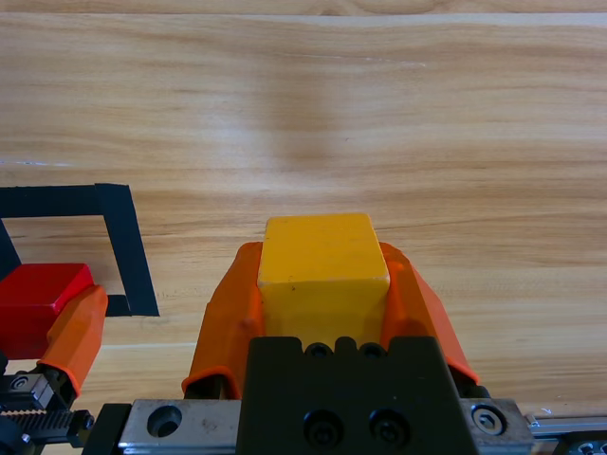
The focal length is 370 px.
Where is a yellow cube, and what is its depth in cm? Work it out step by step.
Pixel: (323, 282)
Opposite edges: (258, 284), (388, 278)
Size in pixels = sqrt((388 - 258)^2 + (284 - 278)^2) = 130 px
True size: about 3.9 cm
Depth = focal length * true size / size in pixels = 370 * 3.9 / 130 = 11.1 cm
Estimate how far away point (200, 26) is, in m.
0.179
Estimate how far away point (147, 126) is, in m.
0.202
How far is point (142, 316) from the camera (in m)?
0.268
